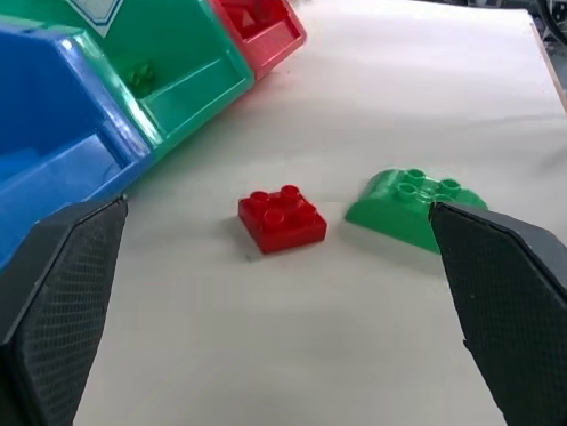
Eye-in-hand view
Which direction, left or right from the camera's perspective, does the green block located at (391,207) travel if someone pushes it directly toward the small red block located at (283,220)?
left
Does moving the small red block located at (283,220) rightward, as the camera sees it, eat into the gap between it and the green block located at (391,207)?
yes
